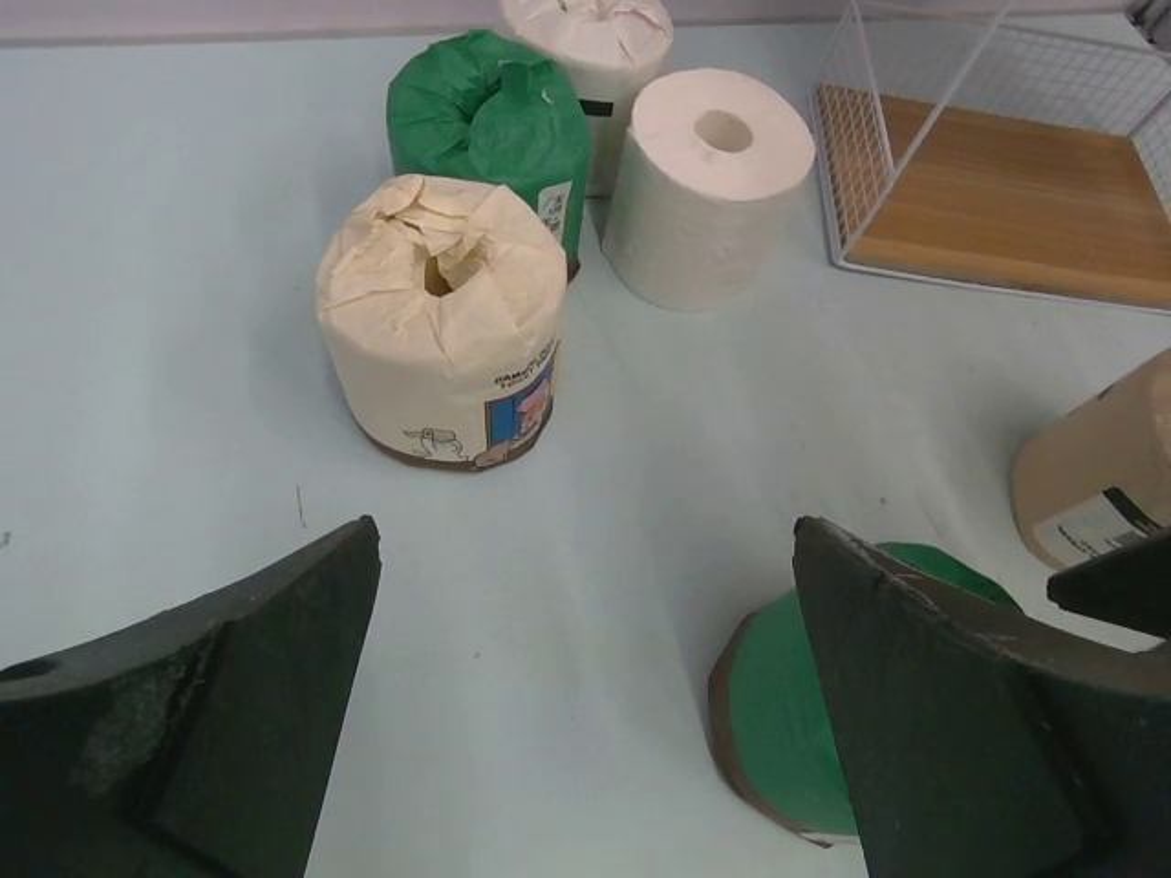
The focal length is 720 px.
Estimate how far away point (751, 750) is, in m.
0.314
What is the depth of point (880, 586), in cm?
10.3
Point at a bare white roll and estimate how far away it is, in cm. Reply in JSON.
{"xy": [718, 154], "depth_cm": 40.1}
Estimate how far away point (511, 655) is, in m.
0.359
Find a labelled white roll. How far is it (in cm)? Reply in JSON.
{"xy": [612, 44], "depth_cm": 41.7}
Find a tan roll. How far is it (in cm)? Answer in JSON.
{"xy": [1091, 476], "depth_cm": 38.5}
